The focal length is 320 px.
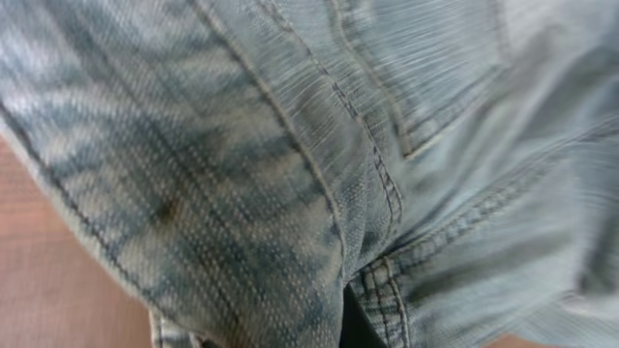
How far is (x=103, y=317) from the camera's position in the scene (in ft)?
0.381

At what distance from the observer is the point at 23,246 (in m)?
0.102

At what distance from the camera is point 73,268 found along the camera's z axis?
0.357 feet

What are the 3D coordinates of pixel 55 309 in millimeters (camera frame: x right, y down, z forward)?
(-90, 48, 109)

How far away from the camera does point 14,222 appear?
10.0 centimetres

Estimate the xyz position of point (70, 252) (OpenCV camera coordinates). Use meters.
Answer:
(-0.083, 0.027, 0.107)

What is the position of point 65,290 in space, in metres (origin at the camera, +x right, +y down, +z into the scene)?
(-0.086, 0.041, 0.109)

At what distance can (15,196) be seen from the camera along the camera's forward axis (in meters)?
0.099

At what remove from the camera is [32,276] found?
0.344 feet

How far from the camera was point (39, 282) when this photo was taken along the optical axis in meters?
0.106

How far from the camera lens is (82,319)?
113 mm

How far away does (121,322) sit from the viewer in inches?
4.70
